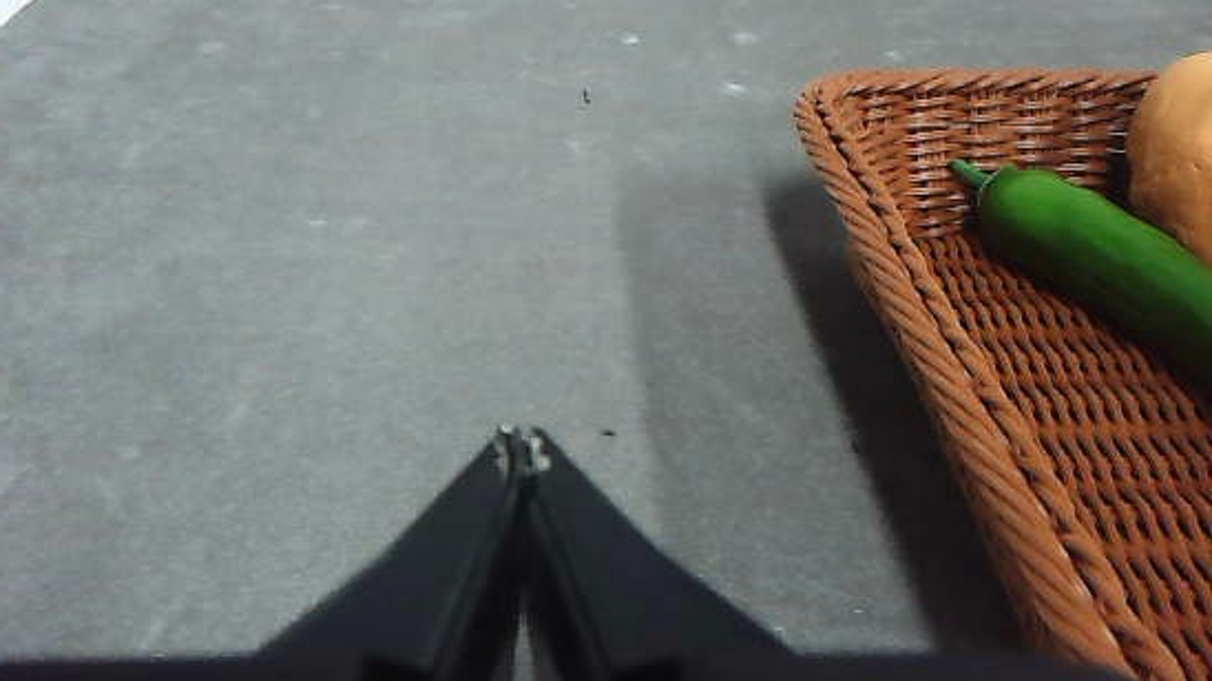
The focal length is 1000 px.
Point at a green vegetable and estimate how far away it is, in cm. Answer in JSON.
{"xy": [1071, 237], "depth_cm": 32.5}
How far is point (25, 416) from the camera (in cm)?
30.6
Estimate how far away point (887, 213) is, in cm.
28.5
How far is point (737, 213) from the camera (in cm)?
40.8
